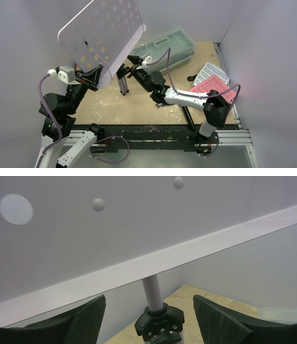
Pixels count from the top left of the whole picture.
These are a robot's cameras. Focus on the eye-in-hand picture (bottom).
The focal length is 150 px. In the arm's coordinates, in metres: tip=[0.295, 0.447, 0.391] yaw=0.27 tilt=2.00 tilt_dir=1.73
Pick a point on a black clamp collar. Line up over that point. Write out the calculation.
Black clamp collar: pixel (161, 323)
Going straight down, the gripper lands at: (148, 299)
Error right in the picture ≈ 0.005 m
Error up in the picture ≈ 0.017 m (as if seen from straight overhead; perspective puts the point's pixel below the landing spot)
Picture right, in the arm's axes = (cos(yaw), sin(yaw)) = (cos(0.27), sin(0.27)) = (0.964, 0.267)
Picture up, in the arm's axes = (-sin(yaw), cos(yaw)) = (-0.267, 0.964)
Move = error right × picture right + error up × picture up = 0.005 × (0.964, 0.267) + 0.017 × (-0.267, 0.964) = (0.000, 0.018) m
New position = tip + move = (0.295, 0.447) + (0.000, 0.018) = (0.295, 0.465) m
Distance to move = √(0.000² + 0.018²) = 0.018 m
Lined up already (within 0.02 m)? 0.018 < 0.02, so yes
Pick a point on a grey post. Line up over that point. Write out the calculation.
Grey post: pixel (152, 291)
Going straight down, the gripper lands at: (148, 299)
Error right in the picture ≈ 0.003 m
Error up in the picture ≈ 0.020 m
Picture right, in the arm's axes = (cos(yaw), sin(yaw)) = (cos(0.27), sin(0.27)) = (0.964, 0.267)
Picture up, in the arm's axes = (-sin(yaw), cos(yaw)) = (-0.267, 0.964)
Move = error right × picture right + error up × picture up = 0.003 × (0.964, 0.267) + 0.020 × (-0.267, 0.964) = (-0.002, 0.020) m
New position = tip + move = (0.295, 0.447) + (-0.002, 0.020) = (0.293, 0.467) m
Distance to move = √((-0.002)² + 0.020²) = 0.02010 m
Lined up already (within 0.02 m)? 0.02010 ≥ 0.02, so no
